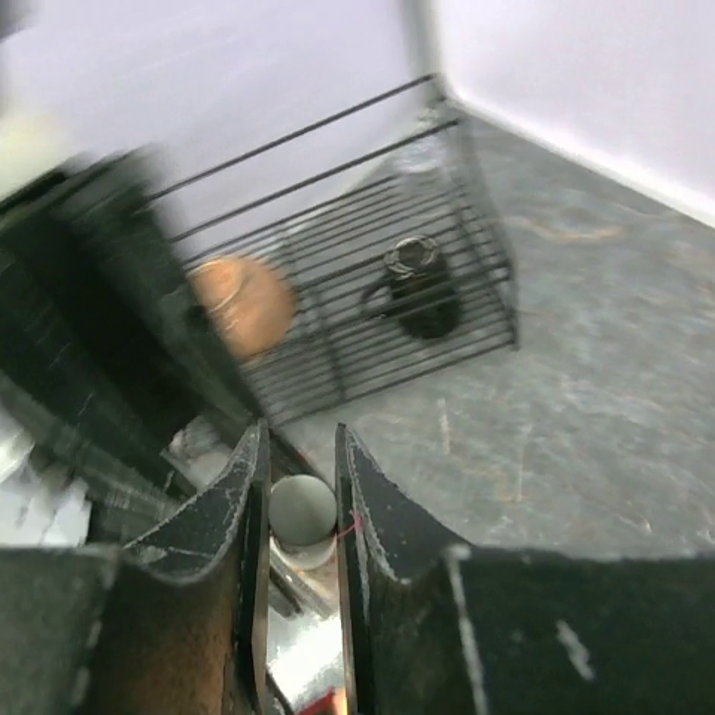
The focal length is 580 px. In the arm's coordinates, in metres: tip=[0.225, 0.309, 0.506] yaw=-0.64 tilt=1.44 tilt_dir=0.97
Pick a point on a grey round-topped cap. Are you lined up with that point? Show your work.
Grey round-topped cap: at (301, 499)
Where the gripper would land if lowered straight down: (466, 648)
Error right in the image ≈ 0.003 m
Error up in the image ≈ -0.020 m (measured parallel to the ground, though from here the point appears above the landing spot)
Image right, in the arm's axes = (cos(yaw), sin(yaw)) = (cos(-0.64), sin(-0.64)) = (0.802, -0.597)
Image up, in the arm's axes = (-sin(yaw), cos(yaw)) = (0.597, 0.802)
Move = error right * image right + error up * image up = 0.003 * (0.802, -0.597) + (-0.020) * (0.597, 0.802) = (-0.010, -0.018) m
New position = tip + move = (0.225, 0.309) + (-0.010, -0.018) = (0.215, 0.291) m
Length of the move = sqrt((-0.010)^2 + (-0.018)^2) = 0.021 m
Lined up (within 0.02 m)? 0.021 >= 0.02, so no
